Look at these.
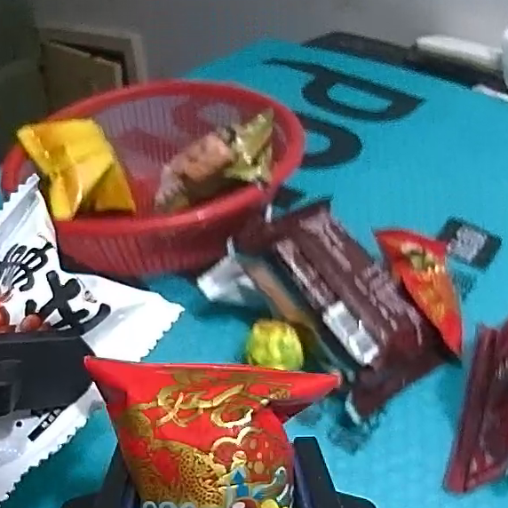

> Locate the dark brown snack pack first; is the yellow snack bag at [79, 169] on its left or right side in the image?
left
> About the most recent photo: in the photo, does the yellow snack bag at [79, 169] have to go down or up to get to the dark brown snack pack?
down
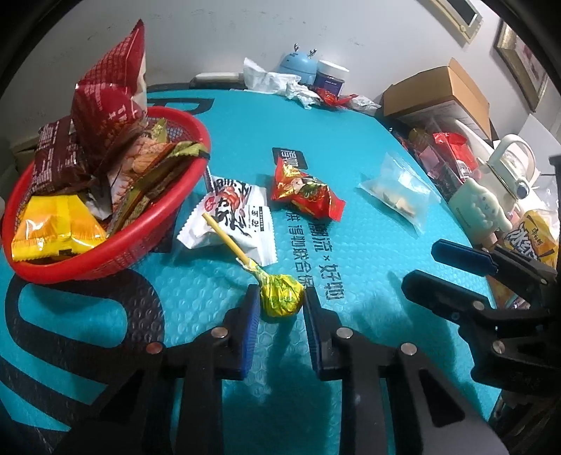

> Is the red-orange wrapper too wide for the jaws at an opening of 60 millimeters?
no
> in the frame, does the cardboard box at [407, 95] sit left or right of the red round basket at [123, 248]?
right
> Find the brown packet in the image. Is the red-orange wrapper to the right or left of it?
right
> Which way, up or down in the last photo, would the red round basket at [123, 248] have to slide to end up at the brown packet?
up
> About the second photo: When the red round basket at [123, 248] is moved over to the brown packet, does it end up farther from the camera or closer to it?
farther
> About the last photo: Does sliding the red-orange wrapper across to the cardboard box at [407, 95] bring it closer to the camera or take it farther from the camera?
farther
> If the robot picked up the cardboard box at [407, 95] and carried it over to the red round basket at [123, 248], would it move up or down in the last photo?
down
